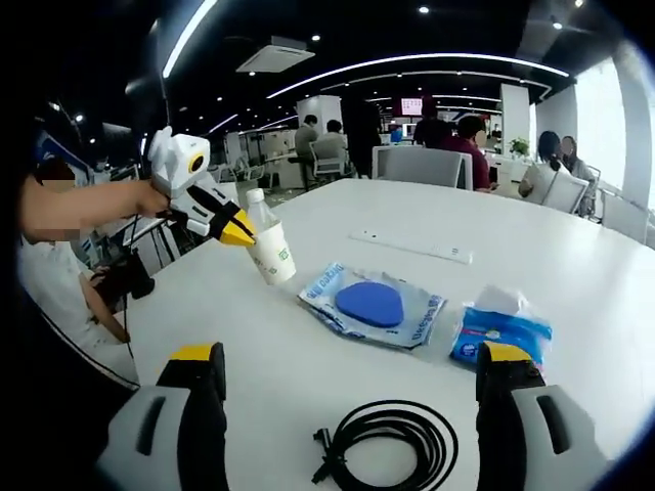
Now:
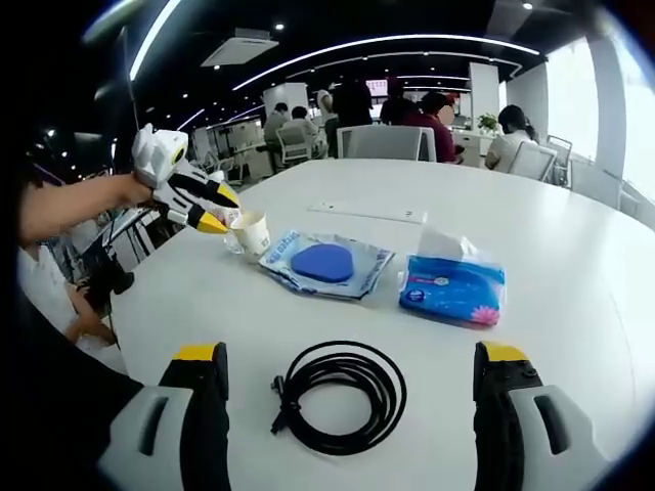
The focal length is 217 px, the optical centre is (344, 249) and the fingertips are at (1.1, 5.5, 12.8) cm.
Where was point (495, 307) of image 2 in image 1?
[540, 361]
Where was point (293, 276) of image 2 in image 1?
[337, 316]
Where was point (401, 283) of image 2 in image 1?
[455, 336]
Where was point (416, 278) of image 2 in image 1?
[468, 330]
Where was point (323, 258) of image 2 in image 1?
[371, 298]
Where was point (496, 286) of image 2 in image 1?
[543, 341]
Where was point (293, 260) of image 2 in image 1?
[337, 297]
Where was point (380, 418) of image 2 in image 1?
[425, 471]
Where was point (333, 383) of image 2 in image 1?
[380, 436]
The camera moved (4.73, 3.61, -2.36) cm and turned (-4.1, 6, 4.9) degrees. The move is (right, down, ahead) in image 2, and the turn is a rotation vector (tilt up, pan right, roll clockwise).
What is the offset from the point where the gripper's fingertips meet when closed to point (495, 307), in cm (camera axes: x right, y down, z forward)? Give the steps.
In image 1: (540, 361)
Lens distortion: too large to triangulate
Depth by eye ≈ 21.5 cm
Right of the camera ≈ 18.8 cm
Down from the camera ≈ 7.2 cm
From the fingertips = (right, down, depth) - fingertips = (18.8, 7.2, 21.5) - (1.1, 5.5, 12.8) = (17.7, 1.7, 8.7) cm
Would the fingertips close on that exact spot? no
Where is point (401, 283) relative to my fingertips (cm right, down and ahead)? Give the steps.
In image 1: (455, 336)
Lens distortion: too large to triangulate
Depth by eye ≈ 27.4 cm
Right of the camera ≈ 7.5 cm
Down from the camera ≈ 4.5 cm
From the fingertips = (right, down, depth) - fingertips = (7.5, 4.5, 27.4) - (1.1, 5.5, 12.8) = (6.4, -1.0, 14.6) cm
Would the fingertips close on that exact spot? no
